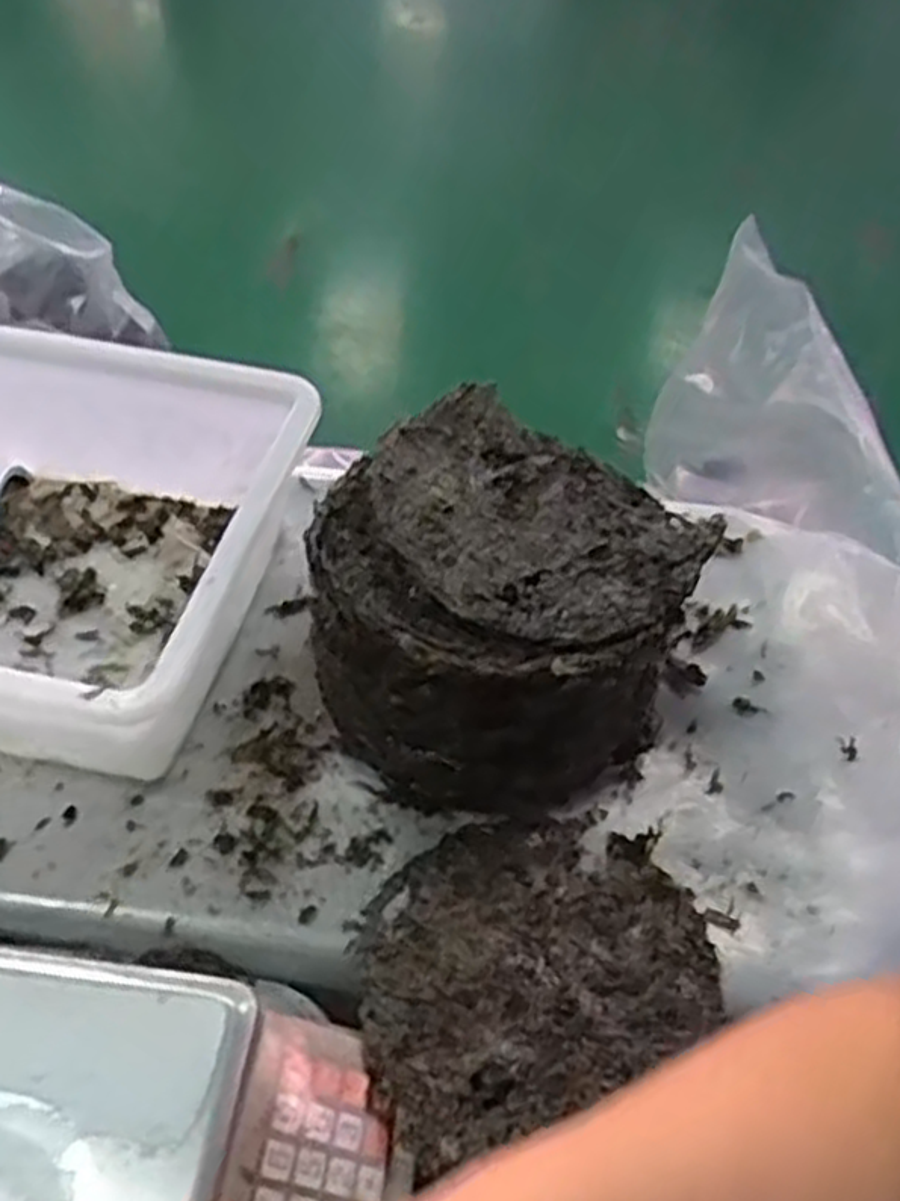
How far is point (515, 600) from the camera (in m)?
0.562
